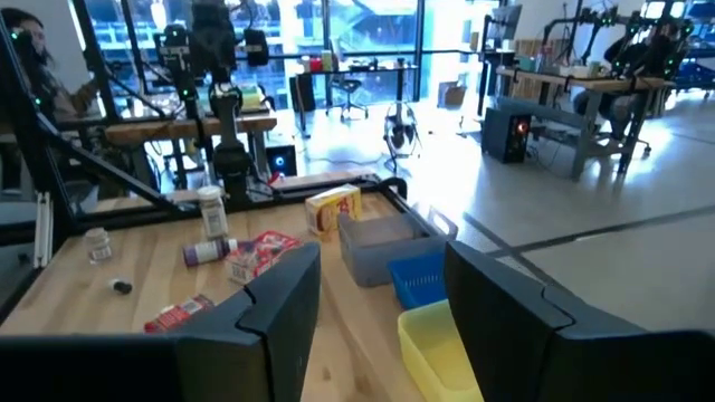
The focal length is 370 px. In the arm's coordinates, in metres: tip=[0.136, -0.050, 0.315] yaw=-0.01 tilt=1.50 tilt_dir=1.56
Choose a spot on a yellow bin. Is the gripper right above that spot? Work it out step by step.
Yellow bin: at (428, 323)
Spot straight below the gripper: below the picture
Error right in the picture ≈ 0.074 m
Error up in the picture ≈ 0.278 m
Picture right, in the arm's axes = (cos(yaw), sin(yaw)) = (cos(-0.01), sin(-0.01)) = (1.000, -0.010)
Picture up, in the arm's axes = (-sin(yaw), cos(yaw)) = (0.010, 1.000)
Move = error right × picture right + error up × picture up = 0.074 × (1.000, -0.010) + 0.278 × (0.010, 1.000) = (0.077, 0.277) m
New position = tip + move = (0.136, -0.050) + (0.077, 0.277) = (0.213, 0.227) m
Length of the move = √(0.077² + 0.277²) = 0.288 m
Lined up (within 0.02 m)? 0.288 ≥ 0.02, so no
